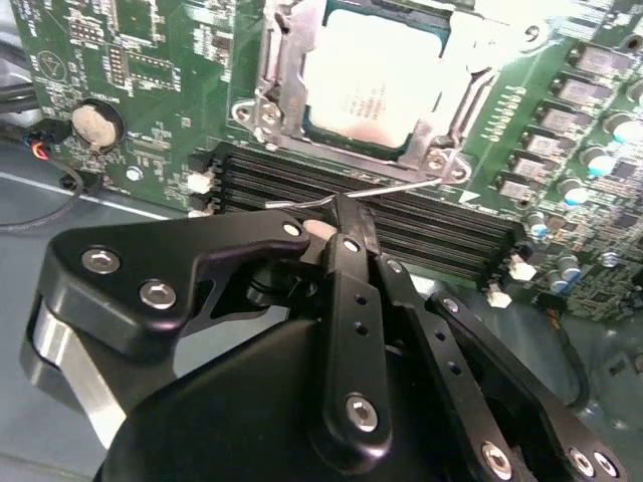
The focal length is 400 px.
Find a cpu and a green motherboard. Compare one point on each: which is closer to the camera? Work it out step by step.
Cpu: at (378, 85), depth ≈ 14.4 cm
Green motherboard: at (151, 81), depth ≈ 16.7 cm
Depths: 14.4 < 16.7
Answer: cpu
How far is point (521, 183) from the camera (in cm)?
16.1
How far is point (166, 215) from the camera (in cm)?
20.9
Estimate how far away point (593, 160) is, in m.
0.149
